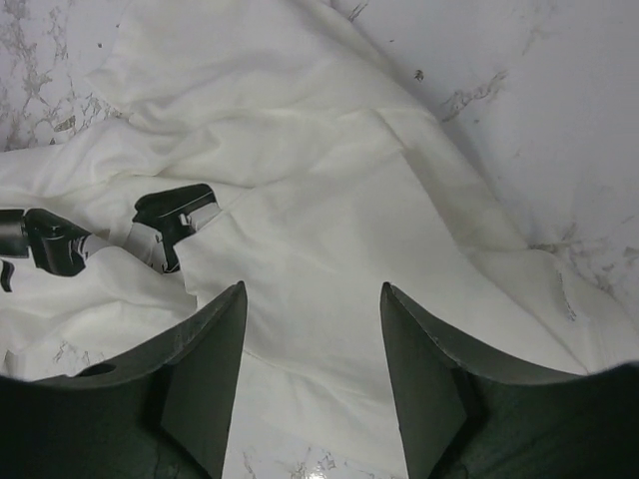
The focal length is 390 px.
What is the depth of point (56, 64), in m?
0.320
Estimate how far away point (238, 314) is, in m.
0.133
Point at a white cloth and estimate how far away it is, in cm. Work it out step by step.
Location: (261, 100)
Edges: (276, 425), (372, 49)
Apparent span = √((372 − 276)² + (425 − 49)²) = 388 px
Physical span ≈ 25.5 cm
Depth = focal length × physical span ÷ apparent span = 390 × 25.5 ÷ 388 = 25.6 cm
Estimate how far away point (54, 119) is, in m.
0.325
